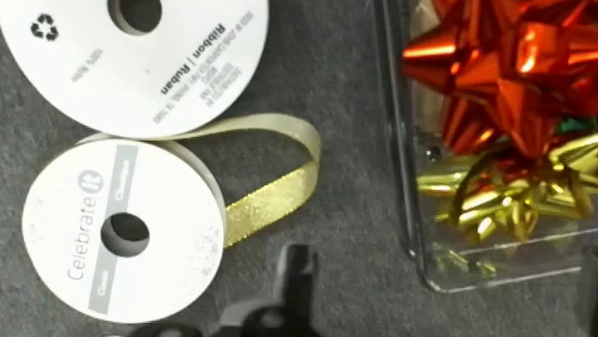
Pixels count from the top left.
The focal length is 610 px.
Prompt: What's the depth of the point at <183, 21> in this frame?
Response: It's roughly 239 millimetres from the lens.

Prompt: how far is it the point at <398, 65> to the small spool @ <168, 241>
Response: roughly 124 millimetres

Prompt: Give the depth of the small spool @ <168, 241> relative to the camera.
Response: 261 millimetres, roughly.

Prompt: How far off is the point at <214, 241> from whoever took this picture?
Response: It's 262 millimetres away.

